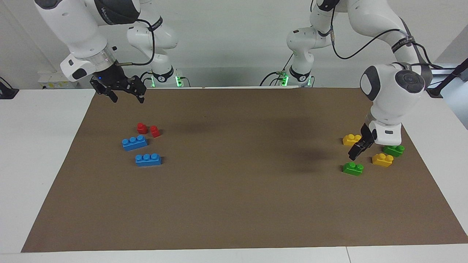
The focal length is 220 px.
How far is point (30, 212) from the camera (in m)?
0.838
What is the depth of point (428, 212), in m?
0.873
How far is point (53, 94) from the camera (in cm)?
118.4
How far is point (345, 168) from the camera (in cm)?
95.3
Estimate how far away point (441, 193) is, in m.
0.917
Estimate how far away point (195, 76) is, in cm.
197.0
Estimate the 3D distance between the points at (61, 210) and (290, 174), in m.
0.898
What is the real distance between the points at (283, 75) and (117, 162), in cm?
106.8
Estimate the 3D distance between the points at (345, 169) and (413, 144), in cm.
39.5
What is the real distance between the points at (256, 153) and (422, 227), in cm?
67.9
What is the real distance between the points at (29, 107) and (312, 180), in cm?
140.8
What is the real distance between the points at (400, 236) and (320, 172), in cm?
34.5
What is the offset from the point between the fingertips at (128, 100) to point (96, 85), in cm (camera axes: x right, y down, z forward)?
-6.0, -3.5, -7.5
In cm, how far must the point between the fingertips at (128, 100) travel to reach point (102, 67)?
18.4
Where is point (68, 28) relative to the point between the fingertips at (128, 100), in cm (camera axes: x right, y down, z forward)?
0.0, -11.2, -26.9
